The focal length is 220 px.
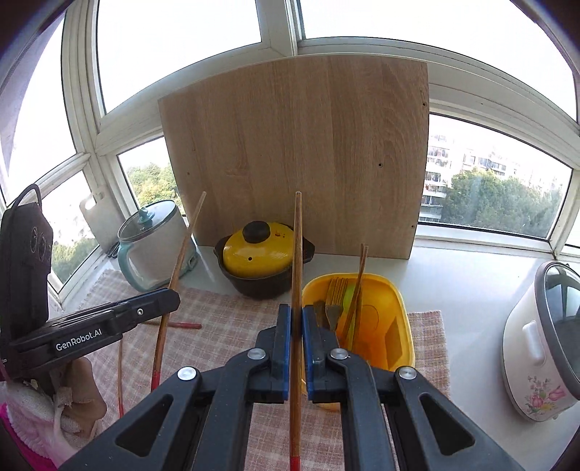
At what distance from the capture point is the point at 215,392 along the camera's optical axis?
0.190 feet

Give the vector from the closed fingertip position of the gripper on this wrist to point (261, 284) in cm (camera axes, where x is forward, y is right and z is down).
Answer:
(24.1, -5.1, 1.9)

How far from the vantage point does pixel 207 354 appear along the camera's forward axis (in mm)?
335

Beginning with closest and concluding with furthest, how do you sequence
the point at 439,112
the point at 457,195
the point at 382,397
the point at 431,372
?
the point at 382,397
the point at 431,372
the point at 439,112
the point at 457,195

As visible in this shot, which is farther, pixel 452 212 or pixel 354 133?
pixel 452 212

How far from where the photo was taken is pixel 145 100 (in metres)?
0.380

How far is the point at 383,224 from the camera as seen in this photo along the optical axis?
0.423 m

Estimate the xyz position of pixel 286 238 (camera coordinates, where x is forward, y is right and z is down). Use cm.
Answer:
(40.3, -0.9, -2.4)

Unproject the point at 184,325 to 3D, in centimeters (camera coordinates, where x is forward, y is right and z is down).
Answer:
(37.8, -20.6, 14.2)

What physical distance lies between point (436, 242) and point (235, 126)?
1.746ft

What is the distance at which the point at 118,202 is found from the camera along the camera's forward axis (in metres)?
0.638

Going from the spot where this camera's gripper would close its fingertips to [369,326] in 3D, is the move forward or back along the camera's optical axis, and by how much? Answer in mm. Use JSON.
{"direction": "forward", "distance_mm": 152}

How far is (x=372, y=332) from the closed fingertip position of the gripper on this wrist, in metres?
0.202

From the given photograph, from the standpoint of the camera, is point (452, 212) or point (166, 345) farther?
point (452, 212)

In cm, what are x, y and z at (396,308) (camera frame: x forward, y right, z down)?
(22.7, 11.8, 6.3)

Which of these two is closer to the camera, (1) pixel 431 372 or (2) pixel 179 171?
(1) pixel 431 372

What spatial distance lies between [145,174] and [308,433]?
0.831 m

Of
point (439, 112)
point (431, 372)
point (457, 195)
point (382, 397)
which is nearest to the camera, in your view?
point (382, 397)

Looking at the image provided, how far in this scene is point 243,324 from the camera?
1.244ft

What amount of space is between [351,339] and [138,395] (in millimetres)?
377

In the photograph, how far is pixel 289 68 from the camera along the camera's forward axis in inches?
11.15

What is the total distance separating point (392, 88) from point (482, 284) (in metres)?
0.438

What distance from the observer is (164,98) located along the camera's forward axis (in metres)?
0.347

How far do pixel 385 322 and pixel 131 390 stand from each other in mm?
444

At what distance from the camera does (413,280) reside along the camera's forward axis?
16.06 inches

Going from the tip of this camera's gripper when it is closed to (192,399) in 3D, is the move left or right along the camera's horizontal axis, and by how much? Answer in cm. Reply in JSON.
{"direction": "left", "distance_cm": 3.3}

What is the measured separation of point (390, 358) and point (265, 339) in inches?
7.82
